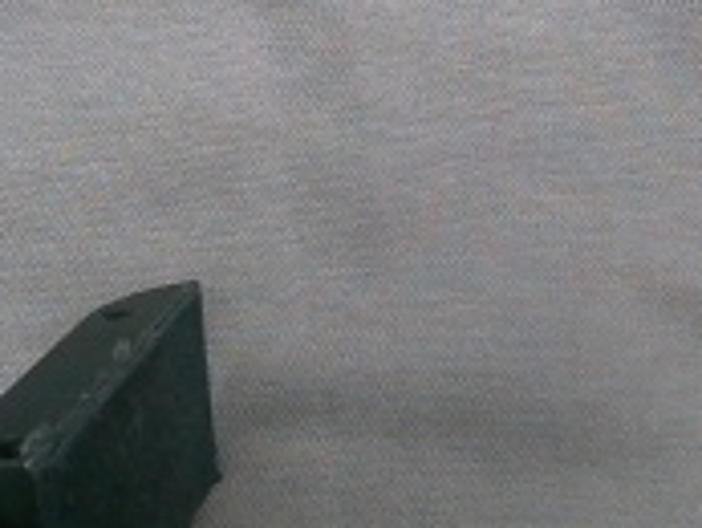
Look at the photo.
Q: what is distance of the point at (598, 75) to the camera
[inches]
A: The point at (598, 75) sits about 5.1 inches away.
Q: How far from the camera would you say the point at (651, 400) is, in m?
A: About 0.092 metres.
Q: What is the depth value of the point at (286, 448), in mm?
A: Roughly 95 millimetres.
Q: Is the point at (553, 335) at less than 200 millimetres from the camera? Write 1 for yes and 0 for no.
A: 1
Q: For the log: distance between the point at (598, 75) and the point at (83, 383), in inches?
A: ~3.5 inches
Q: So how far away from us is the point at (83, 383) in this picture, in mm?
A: Looks like 74 millimetres.
